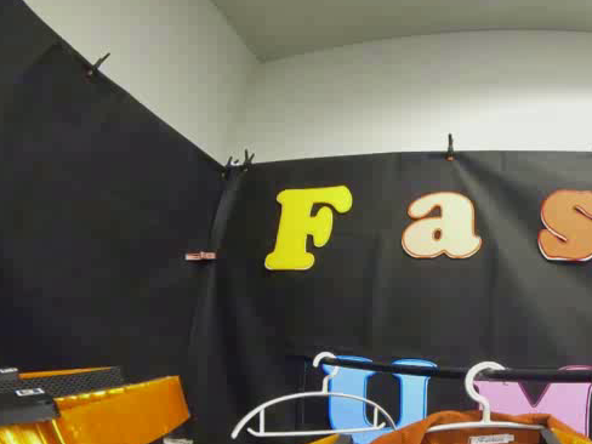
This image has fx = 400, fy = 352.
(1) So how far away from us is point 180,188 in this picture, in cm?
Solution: 124.5 cm
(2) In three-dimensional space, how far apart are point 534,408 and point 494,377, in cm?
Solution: 51.7 cm
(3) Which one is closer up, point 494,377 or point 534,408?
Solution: point 494,377
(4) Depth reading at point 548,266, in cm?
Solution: 86.4 cm
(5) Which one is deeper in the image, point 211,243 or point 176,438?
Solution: point 211,243
